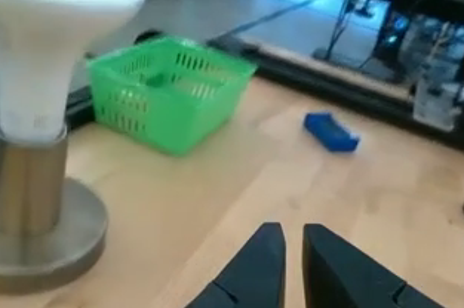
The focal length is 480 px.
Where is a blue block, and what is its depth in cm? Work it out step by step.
Pixel: (320, 123)
Endpoints: (307, 114), (352, 151)
Apparent size = sqrt((352 - 307)**2 + (151 - 114)**2) = 58 px
True size ~ 6.7 cm
Depth = focal length * true size / apparent size = 480 * 6.7 / 58 = 55.4 cm
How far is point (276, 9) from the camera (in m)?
4.35
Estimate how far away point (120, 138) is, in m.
0.43
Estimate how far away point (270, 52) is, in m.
0.73
